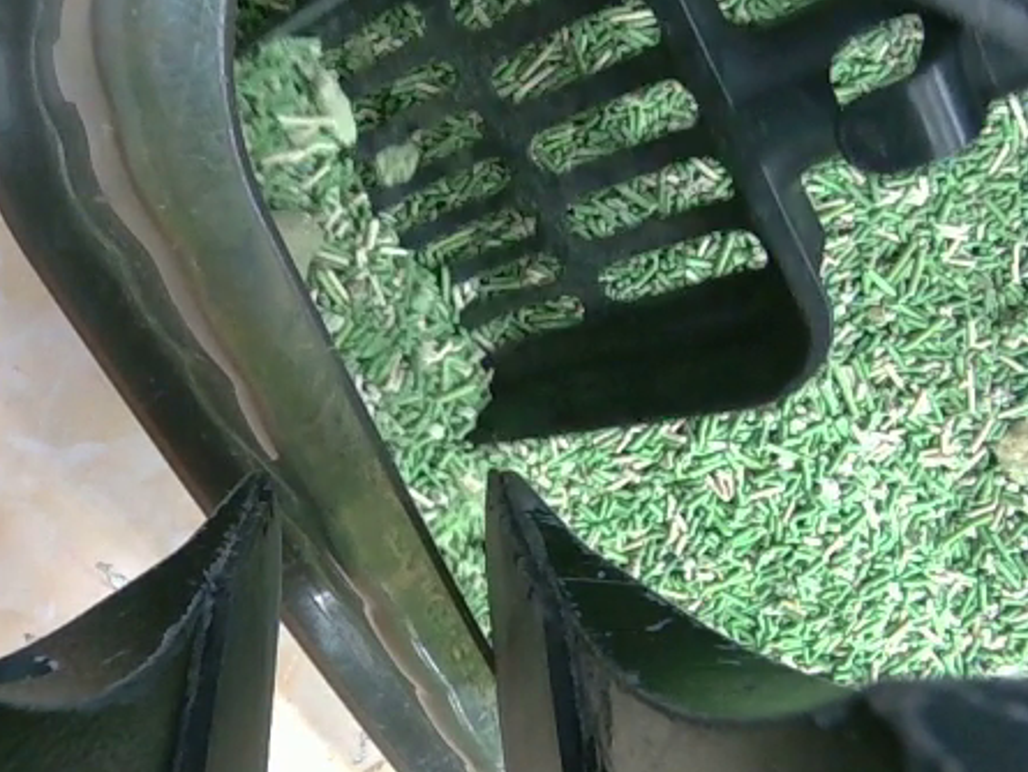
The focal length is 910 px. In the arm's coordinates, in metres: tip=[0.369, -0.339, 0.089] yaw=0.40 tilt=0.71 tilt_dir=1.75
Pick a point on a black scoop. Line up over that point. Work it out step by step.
Black scoop: at (650, 352)
Going straight down, the gripper lands at: (389, 496)
Offset right in the image ≈ 0.058 m
Offset up in the image ≈ 0.018 m
Image right, in the arm's axes = (cos(yaw), sin(yaw)) = (cos(0.40), sin(0.40)) = (0.921, 0.389)
Image up, in the arm's axes = (-sin(yaw), cos(yaw)) = (-0.389, 0.921)
Move = offset right × image right + offset up × image up = 0.058 × (0.921, 0.389) + 0.018 × (-0.389, 0.921) = (0.046, 0.039) m
Goal = tip + move = (0.369, -0.339) + (0.046, 0.039) = (0.415, -0.300) m
Distance to move = √(0.046² + 0.039²) = 0.060 m
Lined up to begin with (within 0.02 m)? 0.060 ≥ 0.02, so no
